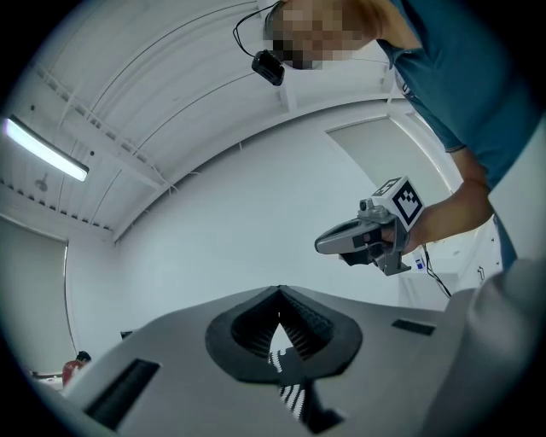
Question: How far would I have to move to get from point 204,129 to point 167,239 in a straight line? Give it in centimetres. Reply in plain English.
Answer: About 131.1 cm, straight-line.

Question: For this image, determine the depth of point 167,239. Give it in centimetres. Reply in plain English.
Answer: Around 123.3 cm.

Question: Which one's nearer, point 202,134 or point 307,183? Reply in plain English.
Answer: Point 307,183 is the nearer one.

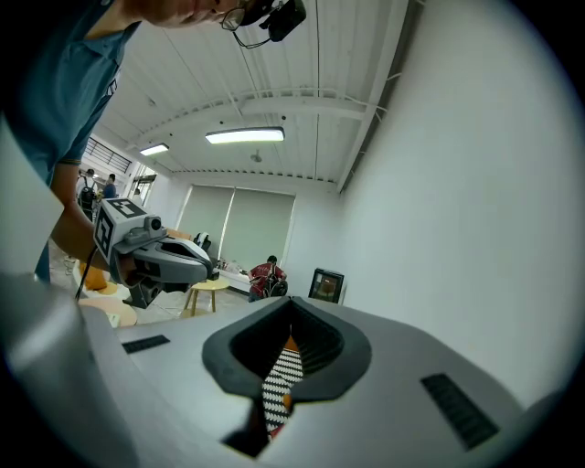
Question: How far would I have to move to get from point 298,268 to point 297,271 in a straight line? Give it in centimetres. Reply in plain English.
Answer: About 5.7 cm, straight-line.

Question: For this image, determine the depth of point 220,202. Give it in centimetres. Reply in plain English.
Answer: Around 323.1 cm.

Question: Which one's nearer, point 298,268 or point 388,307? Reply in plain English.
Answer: Point 388,307 is the nearer one.

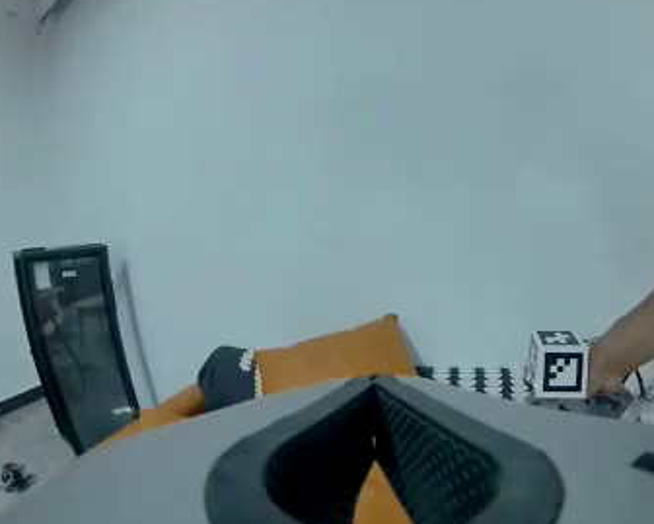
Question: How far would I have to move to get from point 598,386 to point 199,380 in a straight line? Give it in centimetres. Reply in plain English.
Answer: About 102.1 cm, straight-line.

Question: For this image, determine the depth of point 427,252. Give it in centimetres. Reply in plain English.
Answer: Around 68.8 cm.

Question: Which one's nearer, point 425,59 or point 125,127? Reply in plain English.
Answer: Point 425,59 is the nearer one.

